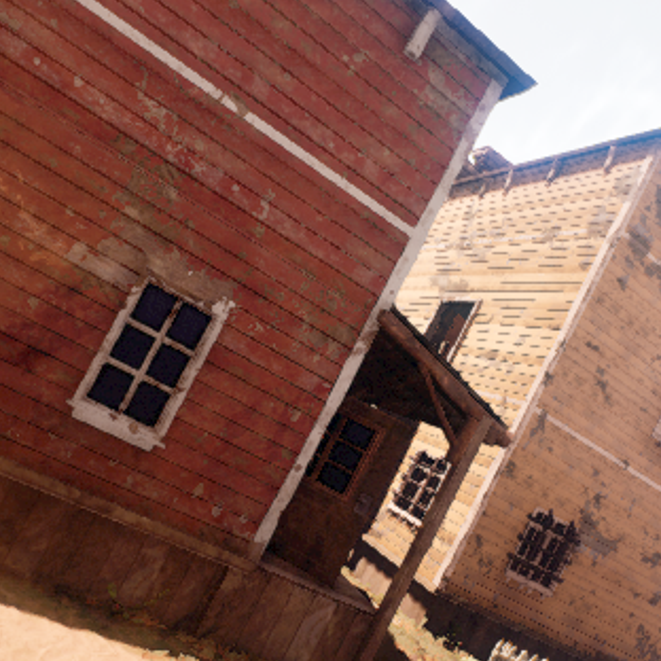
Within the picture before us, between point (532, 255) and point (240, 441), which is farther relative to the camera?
point (532, 255)

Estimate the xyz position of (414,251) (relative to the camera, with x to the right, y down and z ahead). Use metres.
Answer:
(0.92, -0.86, 7.67)

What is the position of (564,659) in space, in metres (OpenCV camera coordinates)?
(5.12, 7.24, 14.50)

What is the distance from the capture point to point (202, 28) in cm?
663

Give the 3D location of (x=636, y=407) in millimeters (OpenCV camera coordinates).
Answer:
(6517, 1700, 14648)

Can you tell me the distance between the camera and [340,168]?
7.28m

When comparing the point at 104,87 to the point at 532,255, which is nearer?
the point at 104,87

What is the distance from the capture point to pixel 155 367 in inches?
560

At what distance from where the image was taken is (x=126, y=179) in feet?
21.1

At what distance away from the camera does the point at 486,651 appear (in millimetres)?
13631

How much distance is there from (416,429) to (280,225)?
400 inches

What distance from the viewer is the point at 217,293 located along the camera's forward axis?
6800mm

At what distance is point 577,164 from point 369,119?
10590 millimetres

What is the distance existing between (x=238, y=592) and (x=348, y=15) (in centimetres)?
613

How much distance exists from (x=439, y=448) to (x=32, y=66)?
1150 centimetres

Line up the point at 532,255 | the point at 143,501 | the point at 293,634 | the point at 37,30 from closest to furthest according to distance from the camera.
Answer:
1. the point at 37,30
2. the point at 143,501
3. the point at 293,634
4. the point at 532,255

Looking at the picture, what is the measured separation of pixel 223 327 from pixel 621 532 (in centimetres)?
1173

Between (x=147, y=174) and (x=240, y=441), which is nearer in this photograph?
(x=147, y=174)

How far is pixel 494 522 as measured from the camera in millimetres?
13367

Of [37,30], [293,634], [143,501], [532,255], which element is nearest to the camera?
[37,30]

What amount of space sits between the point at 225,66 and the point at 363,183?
1.80 meters

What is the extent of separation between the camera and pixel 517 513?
13.6 m

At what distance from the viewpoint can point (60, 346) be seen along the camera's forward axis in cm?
626
